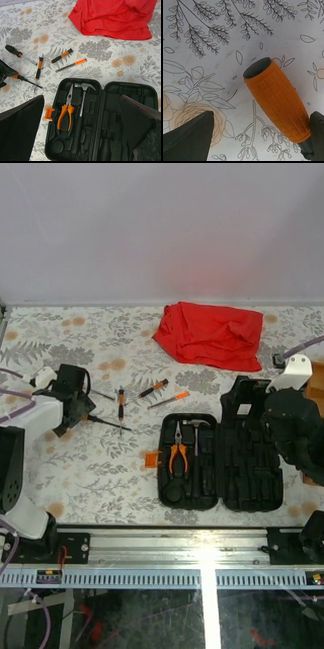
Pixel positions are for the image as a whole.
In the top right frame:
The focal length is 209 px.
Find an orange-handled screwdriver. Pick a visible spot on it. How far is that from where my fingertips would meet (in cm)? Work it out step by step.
Where the fingertips would meet: at (260, 116), depth ≈ 14.9 cm
Orange-handled screwdriver: at (278, 99), depth ≈ 12.9 cm
Forward = object depth − fingertip depth = 12.9 − 14.9 = -2.0 cm
Right of the fingertips ≈ 1.1 cm
Down from the fingertips ≈ -1.3 cm
Distance = √(forward² + right² + down²) = √((-2.0)² + 1.1² + (-1.3)²) = 2.6 cm
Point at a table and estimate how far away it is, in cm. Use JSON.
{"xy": [168, 39], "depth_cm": 13.7}
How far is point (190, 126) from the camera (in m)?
0.113
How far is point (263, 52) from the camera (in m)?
0.148
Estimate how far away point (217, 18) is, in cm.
13.8
